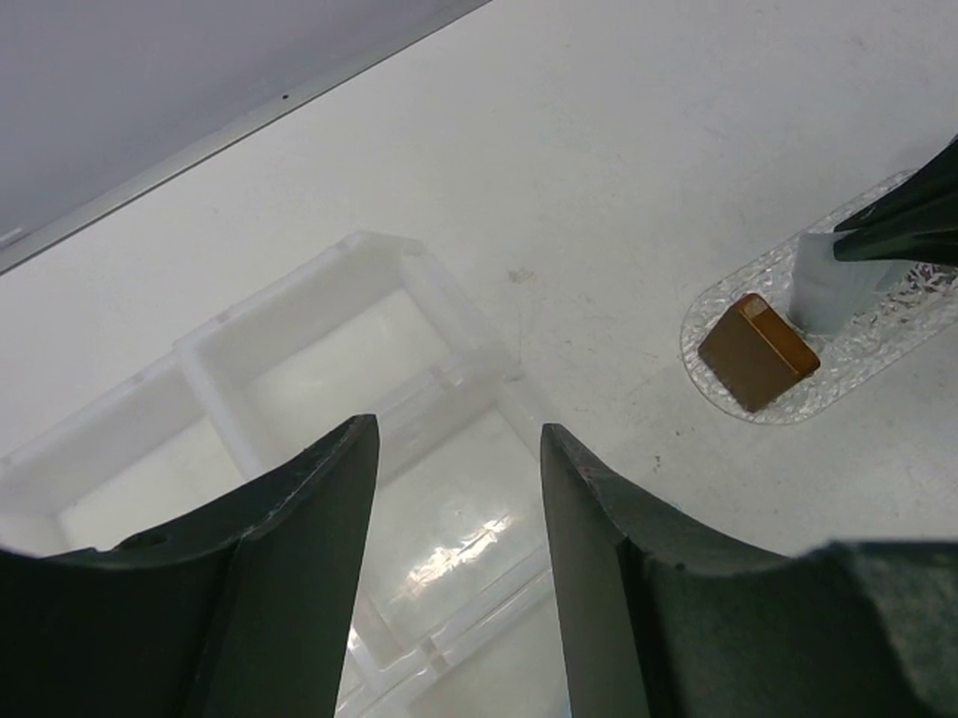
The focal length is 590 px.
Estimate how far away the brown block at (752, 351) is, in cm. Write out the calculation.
True span: about 5.8 cm
Edge pixels: (723, 317), (787, 390)
Span in the image = sqrt((787 - 723)^2 + (390 - 317)^2) = 97 px
Distance = focal length * true span / span in the image = 590 * 5.8 / 97 = 35.3 cm
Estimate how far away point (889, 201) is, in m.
0.251
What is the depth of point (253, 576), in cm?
7.2
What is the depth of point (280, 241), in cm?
48.6
